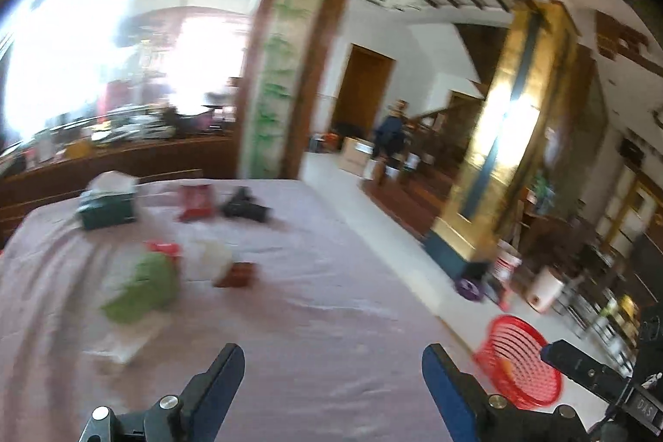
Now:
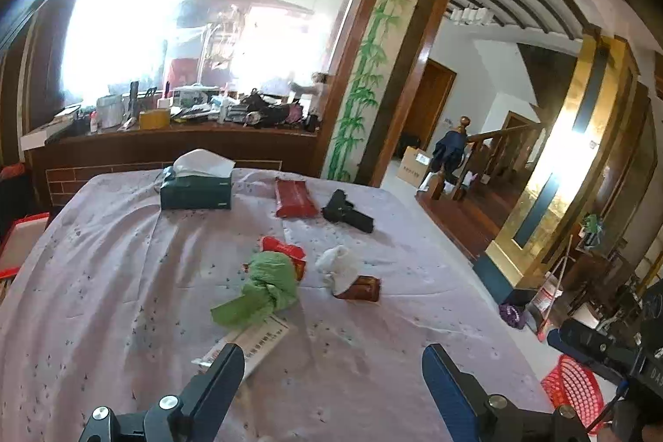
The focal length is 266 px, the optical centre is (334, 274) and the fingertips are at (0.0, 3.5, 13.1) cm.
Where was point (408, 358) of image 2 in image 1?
[281, 338]
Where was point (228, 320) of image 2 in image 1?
[114, 316]
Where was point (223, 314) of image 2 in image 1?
[110, 312]
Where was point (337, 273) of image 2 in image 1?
[210, 264]
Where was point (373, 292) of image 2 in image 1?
[248, 277]
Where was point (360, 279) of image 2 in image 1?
[236, 266]
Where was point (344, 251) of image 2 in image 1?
[209, 241]
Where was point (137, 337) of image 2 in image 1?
[52, 342]
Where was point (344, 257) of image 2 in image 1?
[208, 247]
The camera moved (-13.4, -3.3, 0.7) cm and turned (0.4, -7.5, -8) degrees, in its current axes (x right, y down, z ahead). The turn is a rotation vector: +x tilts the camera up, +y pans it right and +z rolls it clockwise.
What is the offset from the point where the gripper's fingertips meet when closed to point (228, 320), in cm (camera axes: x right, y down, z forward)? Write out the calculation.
Same point in image 1: (114, 316)
Lens distortion: too large to triangulate
Depth ≈ 28.2 cm
Right of the camera ≈ -12.0 cm
Down from the camera ≈ 5.1 cm
Offset = (right, down, depth) - fingertips = (-12.0, 5.1, 28.2) - (0.0, 3.5, 13.1) = (-12.0, 1.6, 15.1) cm
Between the fingers? no
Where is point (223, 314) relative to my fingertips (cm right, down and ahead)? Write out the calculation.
Same point in image 1: (110, 312)
Lens distortion: too large to triangulate
Depth ≈ 28.1 cm
Right of the camera ≈ -12.5 cm
Down from the camera ≈ 4.5 cm
Offset = (right, down, depth) - fingertips = (-12.5, 4.5, 28.1) - (0.0, 3.5, 13.1) = (-12.5, 1.0, 15.0) cm
Between the fingers? no
